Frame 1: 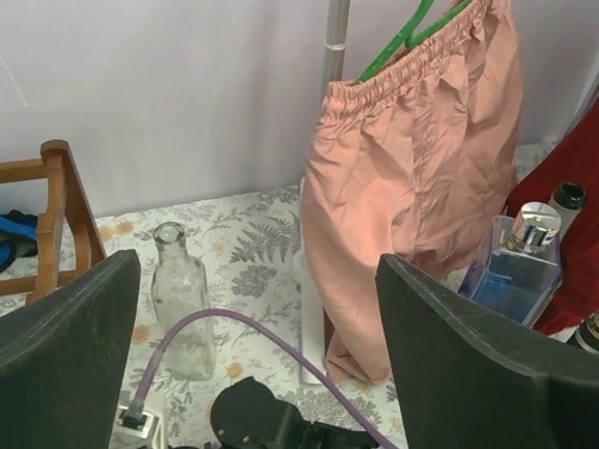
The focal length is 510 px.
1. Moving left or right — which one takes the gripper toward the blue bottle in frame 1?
right
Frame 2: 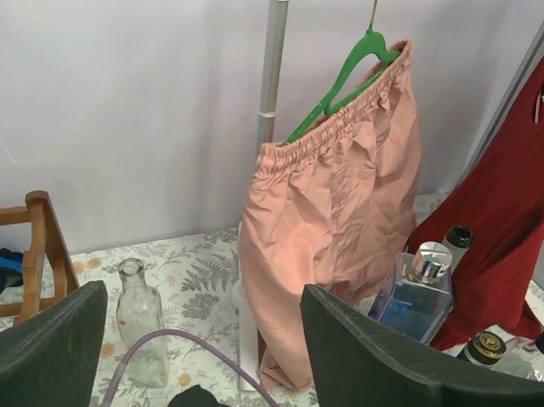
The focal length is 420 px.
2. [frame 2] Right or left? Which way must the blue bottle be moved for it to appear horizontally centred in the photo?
left
